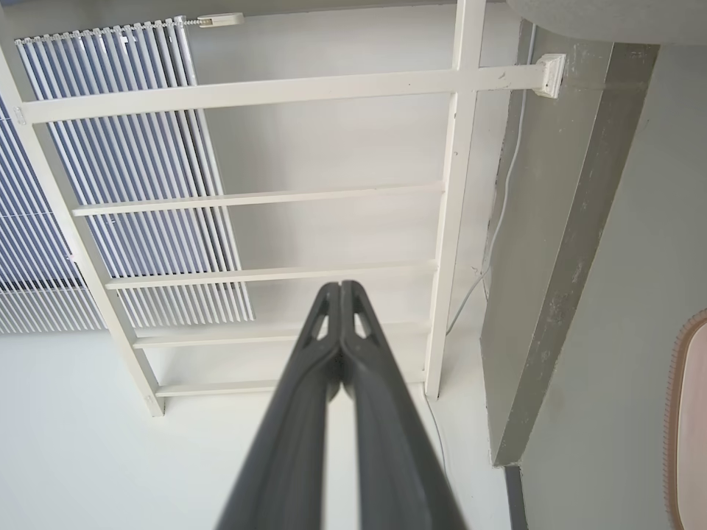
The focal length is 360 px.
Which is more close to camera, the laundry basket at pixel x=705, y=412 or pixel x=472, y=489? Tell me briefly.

The laundry basket at pixel x=705, y=412 is in front.

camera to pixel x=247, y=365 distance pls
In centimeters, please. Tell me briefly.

Around 106.5 cm.

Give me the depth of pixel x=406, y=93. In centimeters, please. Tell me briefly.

About 65.2 cm from the camera.

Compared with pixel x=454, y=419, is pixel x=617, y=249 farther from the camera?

nope

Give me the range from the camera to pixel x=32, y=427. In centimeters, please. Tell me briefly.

101.7 cm or so.

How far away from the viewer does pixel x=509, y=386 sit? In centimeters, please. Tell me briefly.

About 93.2 cm.

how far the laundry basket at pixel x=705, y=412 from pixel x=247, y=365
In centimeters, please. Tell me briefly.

About 97.7 cm, straight-line.

